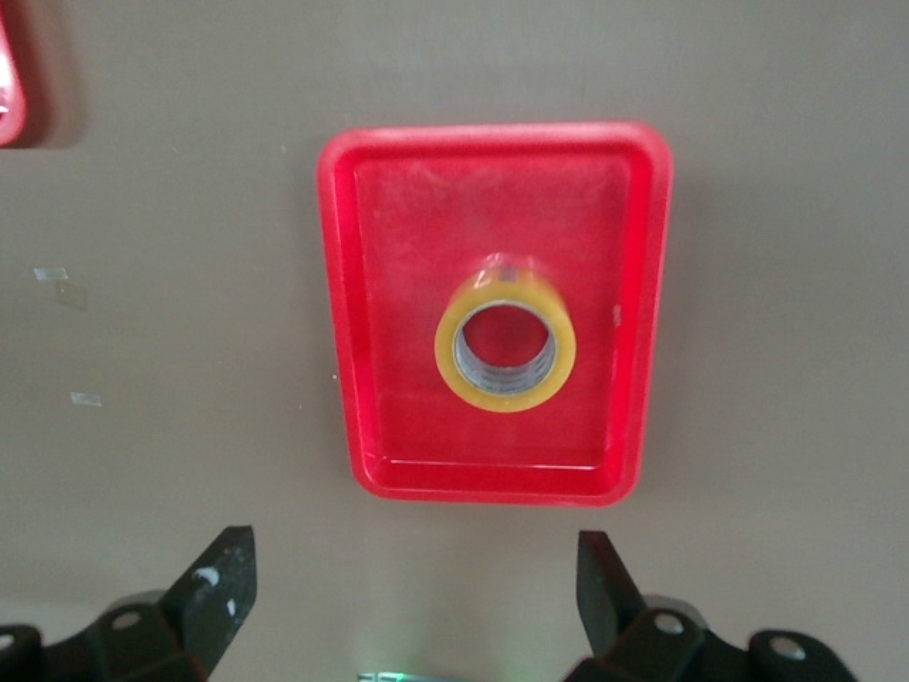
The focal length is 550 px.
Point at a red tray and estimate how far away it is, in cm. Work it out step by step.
Location: (423, 205)
Edges: (494, 125), (494, 502)
Apparent size = 502 − 125 = 377 px
Real size ≈ 33.1 cm
Distance from the camera = focal length × real size ÷ apparent size = 550 × 33.1 ÷ 377 = 48.3 cm
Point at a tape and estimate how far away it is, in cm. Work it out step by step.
Location: (490, 387)
Edges: (435, 338), (574, 338)
Apparent size = 574 − 435 = 139 px
Real size ≈ 11.0 cm
Distance from the camera = focal length × real size ÷ apparent size = 550 × 11.0 ÷ 139 = 43.5 cm
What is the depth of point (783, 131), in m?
0.405
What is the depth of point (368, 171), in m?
0.443
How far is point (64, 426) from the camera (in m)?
0.575
